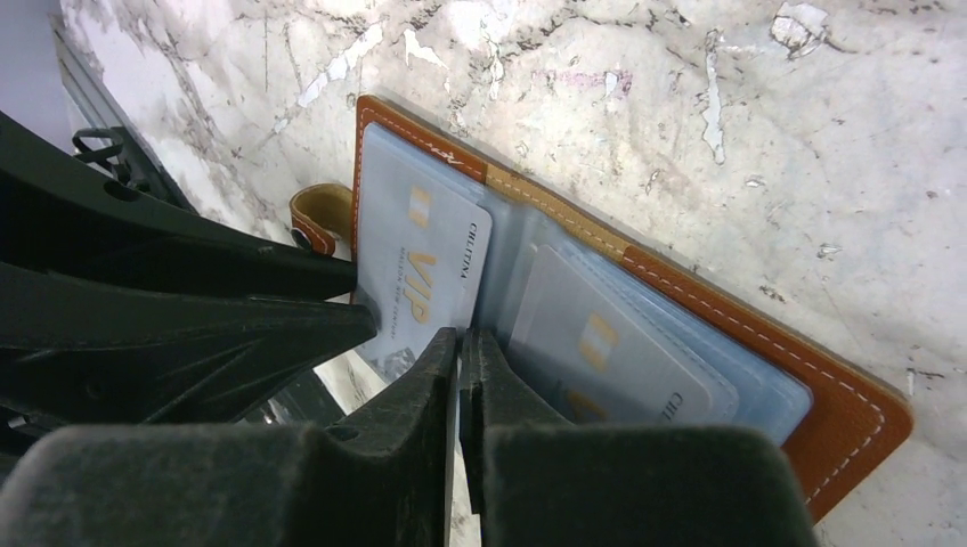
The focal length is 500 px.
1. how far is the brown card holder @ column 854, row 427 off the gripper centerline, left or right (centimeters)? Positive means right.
+7.1
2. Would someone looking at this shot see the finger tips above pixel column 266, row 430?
yes
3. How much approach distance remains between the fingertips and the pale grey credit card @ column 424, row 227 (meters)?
0.024
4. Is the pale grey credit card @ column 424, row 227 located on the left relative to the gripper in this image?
yes
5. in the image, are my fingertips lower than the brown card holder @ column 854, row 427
no
